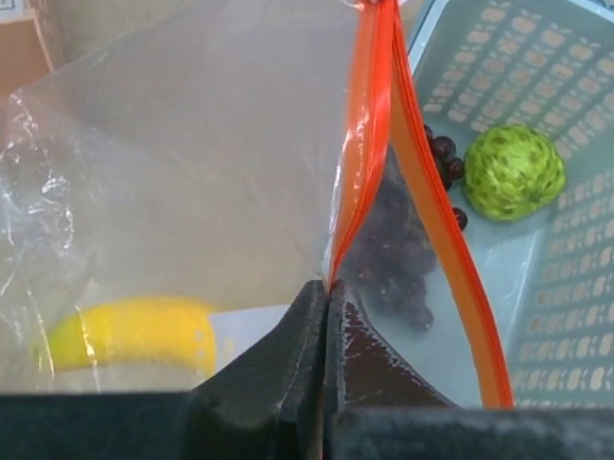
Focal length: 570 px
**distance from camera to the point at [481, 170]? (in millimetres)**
419

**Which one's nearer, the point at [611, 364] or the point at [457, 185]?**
point at [611, 364]

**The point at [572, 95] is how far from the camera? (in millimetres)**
394

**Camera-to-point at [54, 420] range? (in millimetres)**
34

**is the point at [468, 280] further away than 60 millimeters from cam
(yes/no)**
yes

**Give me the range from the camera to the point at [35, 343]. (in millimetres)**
277

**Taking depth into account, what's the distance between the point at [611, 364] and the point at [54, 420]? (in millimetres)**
350

